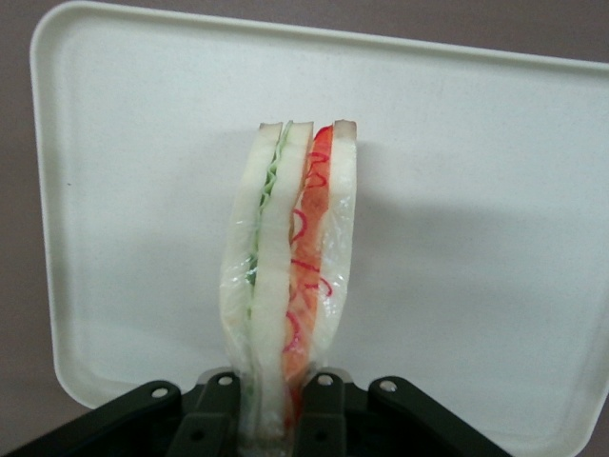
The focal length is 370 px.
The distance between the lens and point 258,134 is 0.177 m.
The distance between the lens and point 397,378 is 0.116 m.
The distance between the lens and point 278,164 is 0.161 m.
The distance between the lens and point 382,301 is 0.245 m.
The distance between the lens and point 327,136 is 0.169 m.
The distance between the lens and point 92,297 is 0.255 m.
